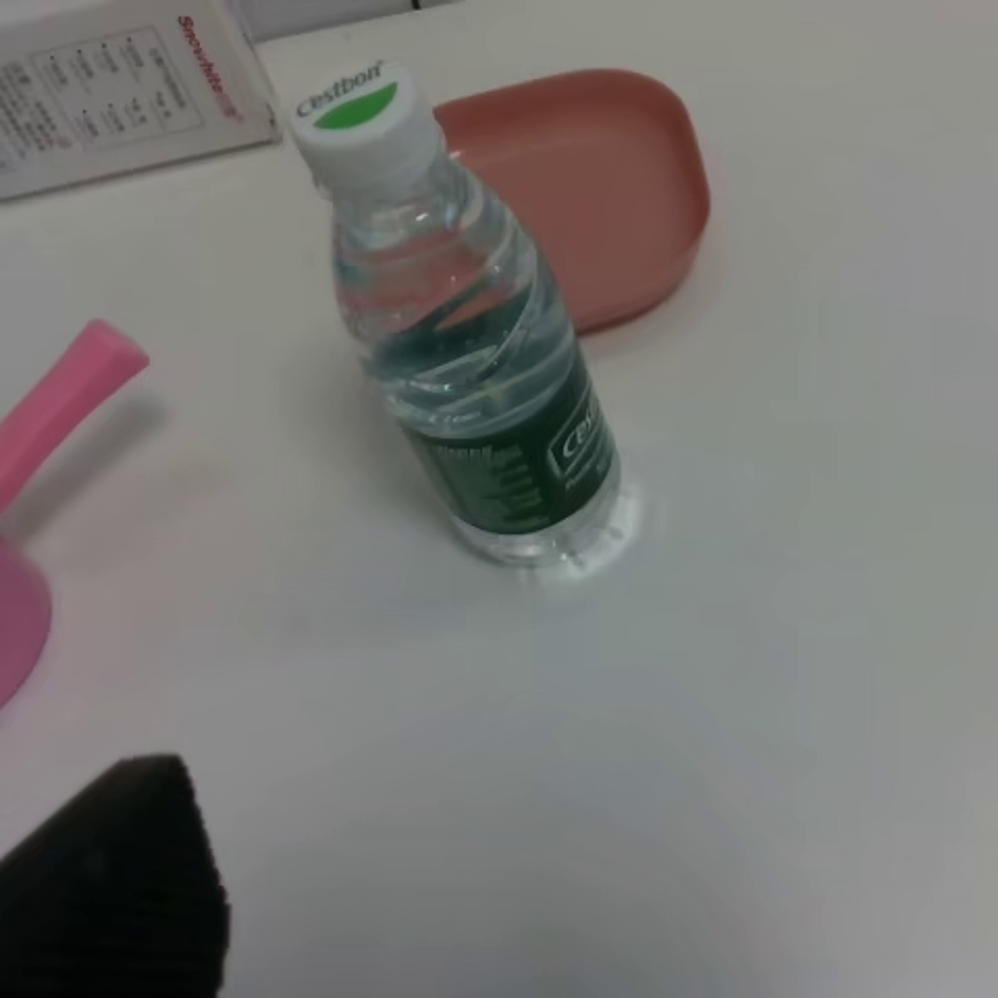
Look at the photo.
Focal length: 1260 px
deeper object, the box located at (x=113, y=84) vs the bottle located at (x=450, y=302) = the box
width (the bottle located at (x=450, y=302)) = 5 centimetres
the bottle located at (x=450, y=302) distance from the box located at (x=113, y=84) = 28 centimetres
